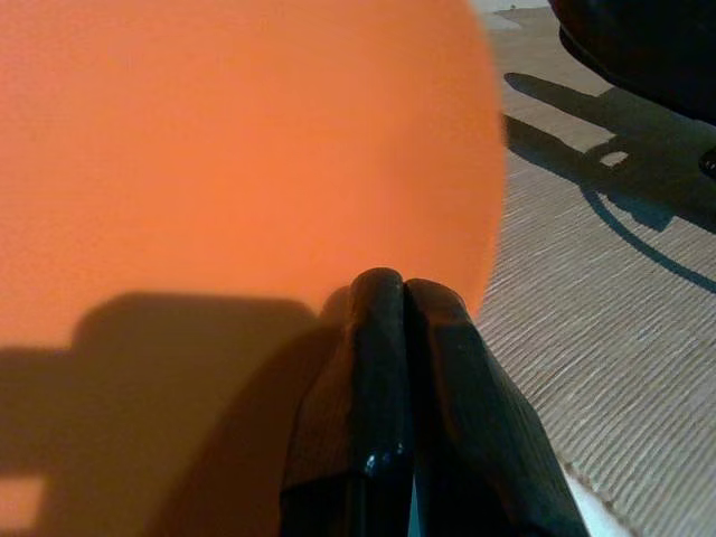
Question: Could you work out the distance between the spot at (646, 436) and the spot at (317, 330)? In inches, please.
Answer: 3.3 inches

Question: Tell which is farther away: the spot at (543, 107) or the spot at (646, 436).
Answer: the spot at (543, 107)

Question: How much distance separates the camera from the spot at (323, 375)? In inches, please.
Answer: 2.8 inches

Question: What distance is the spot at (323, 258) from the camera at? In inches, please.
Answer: 4.4 inches

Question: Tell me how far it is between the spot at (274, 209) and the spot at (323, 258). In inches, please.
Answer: 0.7 inches

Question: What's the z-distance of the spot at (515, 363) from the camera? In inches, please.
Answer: 4.6 inches

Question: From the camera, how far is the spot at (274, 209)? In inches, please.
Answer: 4.4 inches

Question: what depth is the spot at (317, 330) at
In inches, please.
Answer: 4.1 inches

